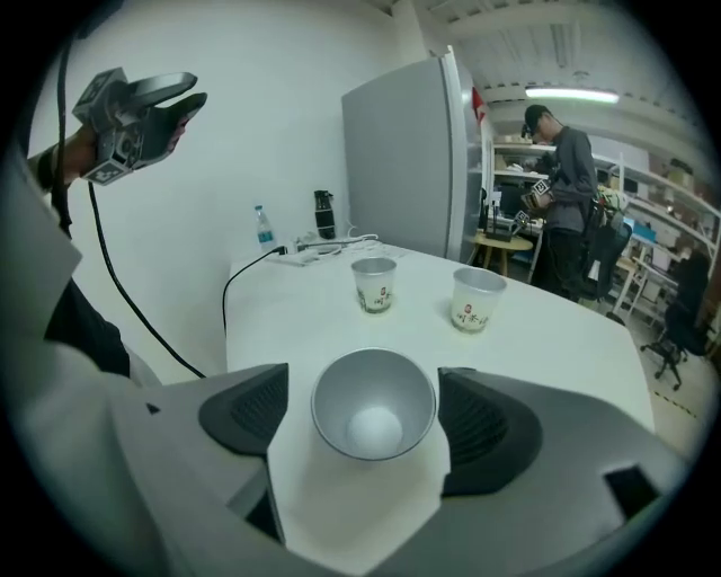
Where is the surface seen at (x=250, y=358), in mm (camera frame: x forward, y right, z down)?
(214, -161, 109)

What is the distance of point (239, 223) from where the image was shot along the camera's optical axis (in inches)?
25.33

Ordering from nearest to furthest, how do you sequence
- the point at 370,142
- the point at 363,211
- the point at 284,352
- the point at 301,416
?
the point at 301,416 → the point at 284,352 → the point at 370,142 → the point at 363,211

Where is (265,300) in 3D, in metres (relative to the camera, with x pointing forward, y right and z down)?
(0.368, -0.223, 0.036)

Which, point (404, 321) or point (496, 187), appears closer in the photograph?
point (404, 321)

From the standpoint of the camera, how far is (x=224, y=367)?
77.7cm

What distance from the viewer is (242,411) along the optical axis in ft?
0.147

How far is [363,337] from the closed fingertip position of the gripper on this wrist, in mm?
143

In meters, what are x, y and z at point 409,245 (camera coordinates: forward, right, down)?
(0.710, 0.213, -0.173)

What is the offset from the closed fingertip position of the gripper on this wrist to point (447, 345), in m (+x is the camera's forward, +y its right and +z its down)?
(0.111, 0.130, 0.032)

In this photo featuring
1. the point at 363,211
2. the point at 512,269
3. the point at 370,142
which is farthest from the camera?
the point at 512,269

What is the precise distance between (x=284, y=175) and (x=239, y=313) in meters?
0.690

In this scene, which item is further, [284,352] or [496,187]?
[496,187]

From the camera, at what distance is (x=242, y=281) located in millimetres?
484

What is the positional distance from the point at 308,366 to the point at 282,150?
2.957 feet

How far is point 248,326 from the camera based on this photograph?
28.3 cm

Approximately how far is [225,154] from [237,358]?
0.821 metres

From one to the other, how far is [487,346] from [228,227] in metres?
0.935

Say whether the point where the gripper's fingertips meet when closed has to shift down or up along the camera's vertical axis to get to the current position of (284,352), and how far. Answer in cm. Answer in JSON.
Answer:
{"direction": "down", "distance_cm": 4.5}

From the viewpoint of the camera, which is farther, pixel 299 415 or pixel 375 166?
pixel 375 166

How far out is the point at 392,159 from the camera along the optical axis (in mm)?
591

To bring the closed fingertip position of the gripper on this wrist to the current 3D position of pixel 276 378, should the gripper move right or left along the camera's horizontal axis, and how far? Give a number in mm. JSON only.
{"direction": "left", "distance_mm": 34}

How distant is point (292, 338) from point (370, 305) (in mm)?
137

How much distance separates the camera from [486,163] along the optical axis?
6.516 feet

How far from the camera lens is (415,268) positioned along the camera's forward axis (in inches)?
18.69

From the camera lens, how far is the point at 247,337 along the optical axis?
10.05 inches

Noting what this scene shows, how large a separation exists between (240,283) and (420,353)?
1.742ft
